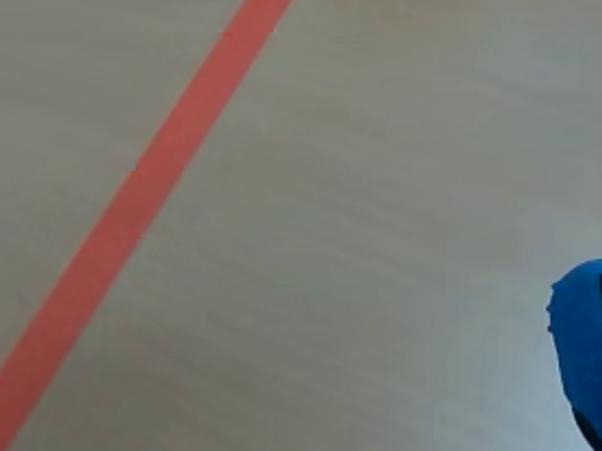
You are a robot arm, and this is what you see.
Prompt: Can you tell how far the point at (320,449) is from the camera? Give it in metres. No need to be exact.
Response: 0.27 metres

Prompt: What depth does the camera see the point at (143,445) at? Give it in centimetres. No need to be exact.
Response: 28 centimetres

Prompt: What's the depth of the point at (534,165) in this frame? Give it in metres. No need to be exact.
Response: 0.31 metres

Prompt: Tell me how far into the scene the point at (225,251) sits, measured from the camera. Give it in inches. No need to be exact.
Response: 12 inches

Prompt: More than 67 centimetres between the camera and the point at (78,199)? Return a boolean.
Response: false

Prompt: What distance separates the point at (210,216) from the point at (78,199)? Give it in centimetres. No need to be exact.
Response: 6 centimetres

